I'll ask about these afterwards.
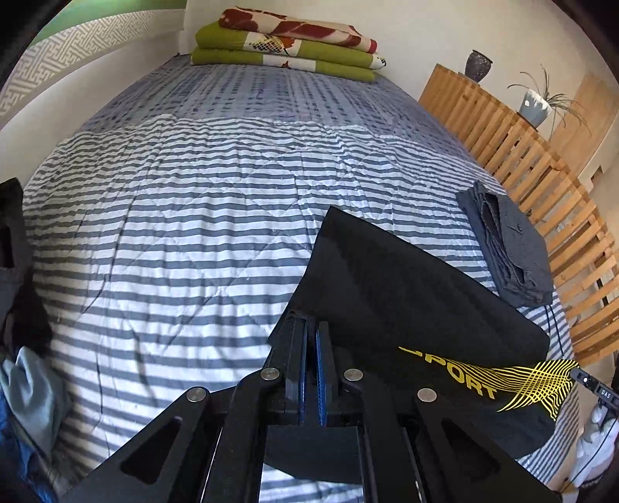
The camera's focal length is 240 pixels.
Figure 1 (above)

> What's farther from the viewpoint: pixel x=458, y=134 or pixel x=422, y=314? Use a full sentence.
Checking pixel x=458, y=134 against pixel x=422, y=314, the farther from the camera turns out to be pixel x=458, y=134.
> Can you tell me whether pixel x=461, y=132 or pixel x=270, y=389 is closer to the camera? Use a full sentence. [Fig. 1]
Weighing pixel x=461, y=132 against pixel x=270, y=389 for camera distance, the nearer is pixel x=270, y=389.
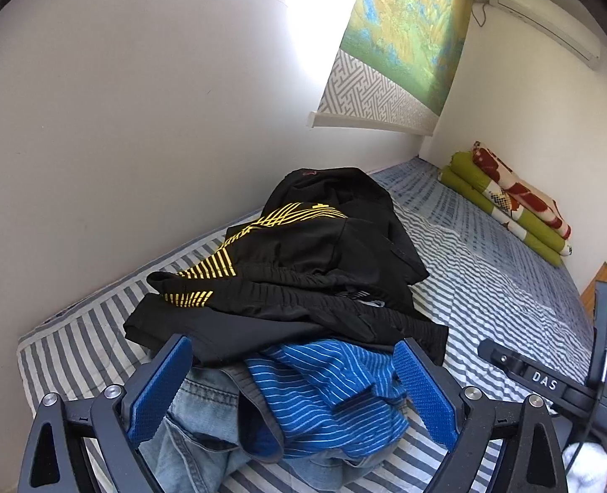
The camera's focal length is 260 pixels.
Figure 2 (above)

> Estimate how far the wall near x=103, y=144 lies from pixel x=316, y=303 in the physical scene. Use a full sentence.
A string stretched from pixel x=316, y=303 to the wall near x=103, y=144 would measure 30.1 centimeters.
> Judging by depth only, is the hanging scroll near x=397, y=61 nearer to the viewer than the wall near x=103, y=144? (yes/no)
No
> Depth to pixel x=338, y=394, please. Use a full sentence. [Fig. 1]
Pixel x=338, y=394 is at a depth of 6.9 centimeters.
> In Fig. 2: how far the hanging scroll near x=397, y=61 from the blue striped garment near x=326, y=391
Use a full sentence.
The estimated distance from the blue striped garment near x=326, y=391 to the hanging scroll near x=397, y=61 is 78.2 centimeters.
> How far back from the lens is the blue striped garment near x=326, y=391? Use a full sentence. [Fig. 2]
The blue striped garment near x=326, y=391 appears at a camera distance of 15.5 centimeters.
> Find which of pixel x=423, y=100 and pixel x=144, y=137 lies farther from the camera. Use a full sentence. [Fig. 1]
Of pixel x=423, y=100 and pixel x=144, y=137, the one with the larger depth is pixel x=423, y=100.
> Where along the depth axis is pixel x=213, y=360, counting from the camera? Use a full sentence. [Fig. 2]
The depth of pixel x=213, y=360 is 12.6 centimeters.
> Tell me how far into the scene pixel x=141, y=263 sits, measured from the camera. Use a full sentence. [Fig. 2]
The distance between the camera and pixel x=141, y=263 comes out to 35.1 centimeters.
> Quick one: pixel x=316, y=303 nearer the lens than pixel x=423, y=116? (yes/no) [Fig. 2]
Yes
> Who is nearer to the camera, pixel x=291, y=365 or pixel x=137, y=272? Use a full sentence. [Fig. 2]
Comparing pixel x=291, y=365 and pixel x=137, y=272, the smaller distance from the camera belongs to pixel x=291, y=365.
